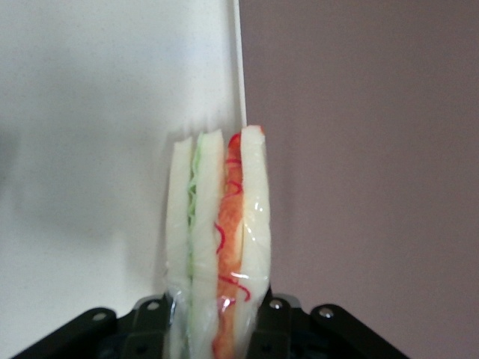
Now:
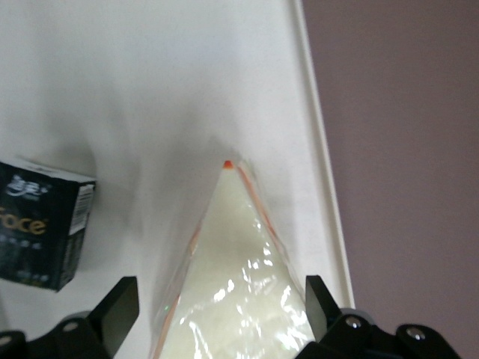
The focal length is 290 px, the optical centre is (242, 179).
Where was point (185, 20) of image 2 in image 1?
out of view
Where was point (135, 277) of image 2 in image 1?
on the gripper
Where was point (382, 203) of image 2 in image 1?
[295, 212]
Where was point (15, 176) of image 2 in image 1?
out of view
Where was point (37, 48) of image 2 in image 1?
out of view
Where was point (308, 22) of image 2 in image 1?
[242, 13]
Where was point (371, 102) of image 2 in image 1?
[296, 108]
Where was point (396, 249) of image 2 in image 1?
[304, 259]
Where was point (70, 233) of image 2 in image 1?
out of view
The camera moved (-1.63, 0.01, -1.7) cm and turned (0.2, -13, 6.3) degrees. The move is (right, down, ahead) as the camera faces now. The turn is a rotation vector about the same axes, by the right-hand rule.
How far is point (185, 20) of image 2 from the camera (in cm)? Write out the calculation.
In image 1: out of view, so can't triangulate
Depth by eye ≈ 19.6 cm
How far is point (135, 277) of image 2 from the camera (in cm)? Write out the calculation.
In image 1: it moves with the camera, so can't triangulate
Depth by eye ≈ 13.7 cm
